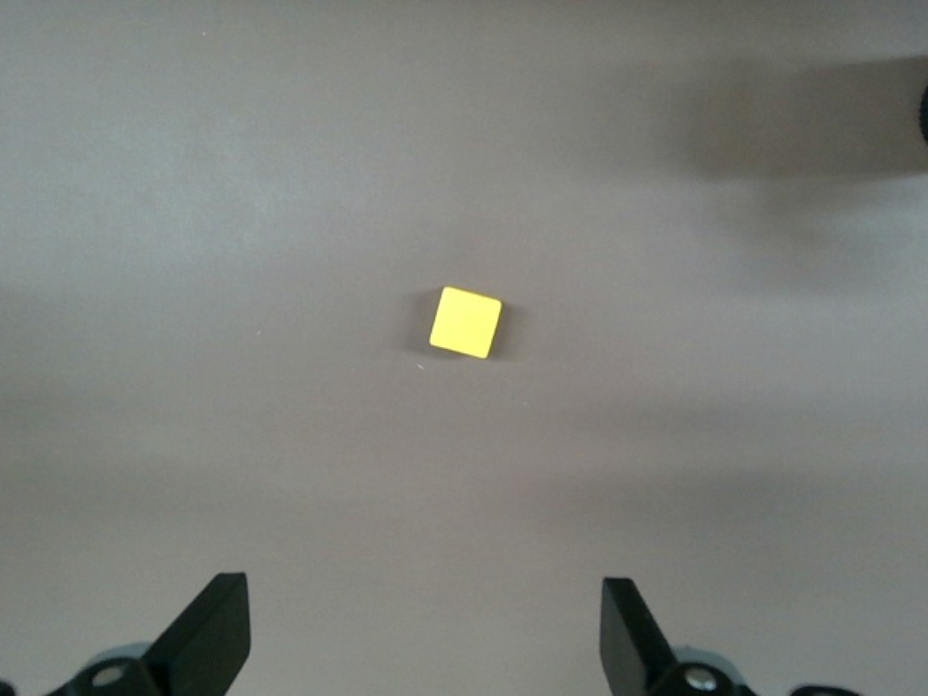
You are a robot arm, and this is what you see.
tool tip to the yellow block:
34.8 cm
